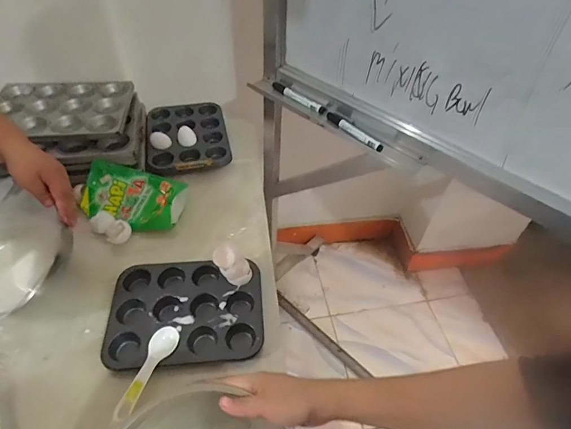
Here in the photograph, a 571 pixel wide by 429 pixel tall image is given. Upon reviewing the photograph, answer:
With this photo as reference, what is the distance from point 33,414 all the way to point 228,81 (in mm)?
828

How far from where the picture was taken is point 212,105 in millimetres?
1018

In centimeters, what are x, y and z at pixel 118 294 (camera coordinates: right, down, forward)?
(-28.6, 13.8, 67.1)

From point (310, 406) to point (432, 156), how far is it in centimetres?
47.6

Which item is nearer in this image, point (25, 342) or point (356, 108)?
point (25, 342)

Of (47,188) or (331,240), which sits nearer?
(47,188)

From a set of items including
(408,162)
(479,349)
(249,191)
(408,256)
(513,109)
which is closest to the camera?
(513,109)

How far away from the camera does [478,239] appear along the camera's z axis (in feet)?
5.033

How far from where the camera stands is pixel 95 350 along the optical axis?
632 millimetres

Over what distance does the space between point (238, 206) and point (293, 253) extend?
25.58 inches

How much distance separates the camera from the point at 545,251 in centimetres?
154.9

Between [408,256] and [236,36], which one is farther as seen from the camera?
[408,256]

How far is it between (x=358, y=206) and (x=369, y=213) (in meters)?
0.062

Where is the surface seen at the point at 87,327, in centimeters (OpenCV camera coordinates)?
(-32.9, 18.8, 65.0)

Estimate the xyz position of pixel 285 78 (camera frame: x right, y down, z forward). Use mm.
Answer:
(1, -289, 830)

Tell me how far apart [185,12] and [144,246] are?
0.567 m

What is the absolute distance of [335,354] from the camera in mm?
1297

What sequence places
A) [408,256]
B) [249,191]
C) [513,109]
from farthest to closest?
[408,256], [249,191], [513,109]

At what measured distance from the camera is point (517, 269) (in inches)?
62.97

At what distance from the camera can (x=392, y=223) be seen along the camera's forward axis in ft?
5.186

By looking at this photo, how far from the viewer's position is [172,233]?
2.543ft

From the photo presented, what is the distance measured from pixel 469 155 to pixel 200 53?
2.316 ft

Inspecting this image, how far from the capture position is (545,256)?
5.127 feet
